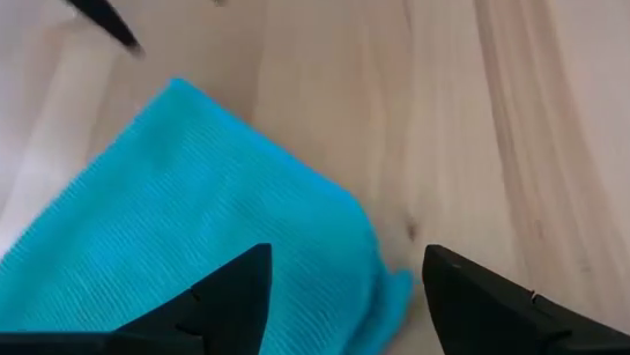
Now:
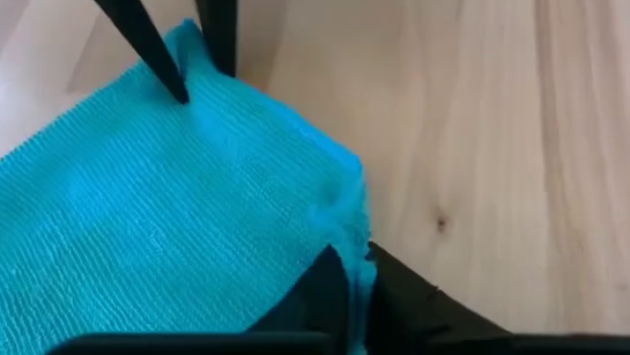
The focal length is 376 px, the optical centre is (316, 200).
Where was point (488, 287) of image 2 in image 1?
hidden
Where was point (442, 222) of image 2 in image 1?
[412, 230]
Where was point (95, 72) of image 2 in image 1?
[107, 139]
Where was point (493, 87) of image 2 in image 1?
[448, 99]
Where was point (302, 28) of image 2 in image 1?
[276, 73]
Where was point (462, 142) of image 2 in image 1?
[425, 154]
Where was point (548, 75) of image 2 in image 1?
[498, 81]
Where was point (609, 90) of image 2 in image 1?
[556, 86]
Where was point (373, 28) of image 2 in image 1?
[338, 63]
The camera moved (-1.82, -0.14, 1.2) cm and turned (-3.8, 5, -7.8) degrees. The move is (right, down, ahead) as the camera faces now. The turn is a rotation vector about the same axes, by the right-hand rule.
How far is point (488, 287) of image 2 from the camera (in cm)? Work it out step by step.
Same point in image 1: hidden, so can't triangulate
Depth ~ 10.4 cm
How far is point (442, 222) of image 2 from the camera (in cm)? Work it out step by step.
Same point in image 1: (412, 230)
Lens distortion: small
With the camera's turn undone = (412, 230) rotated by (3.8, -5, 7.8) degrees = (374, 215)
Parallax in x = 374 - 442 = -68 px
Pixels from centre = 374 - 316 = 58 px
Depth = (focal length * move right - pixels from centre * move ahead) / parallax = (376 * (-1.82) - 58 * 1.2) / (-68) = (-684.32 - 69.6) / (-68) = -753.92 / (-68) = 11.1 cm
